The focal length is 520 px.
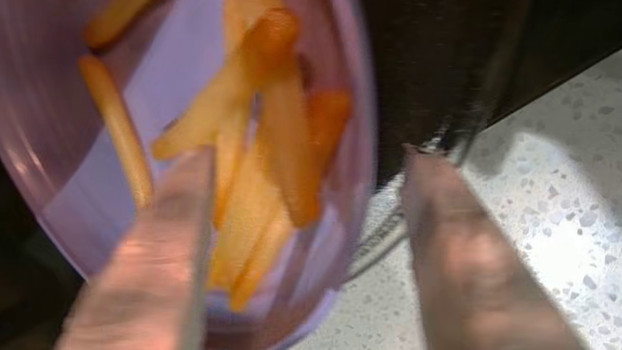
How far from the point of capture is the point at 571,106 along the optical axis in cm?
16.8

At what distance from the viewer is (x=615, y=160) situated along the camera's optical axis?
16.6cm

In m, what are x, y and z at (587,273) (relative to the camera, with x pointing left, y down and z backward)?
(-0.090, 0.033, -0.178)

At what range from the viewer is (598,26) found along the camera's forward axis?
156 millimetres

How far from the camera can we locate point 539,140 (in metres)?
0.175

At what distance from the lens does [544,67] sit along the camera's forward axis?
6.55 inches

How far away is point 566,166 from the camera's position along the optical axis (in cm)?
17.4

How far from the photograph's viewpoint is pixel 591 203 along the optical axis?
6.78 inches

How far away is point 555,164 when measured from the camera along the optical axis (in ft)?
0.574

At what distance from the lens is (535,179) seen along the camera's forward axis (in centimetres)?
17.8
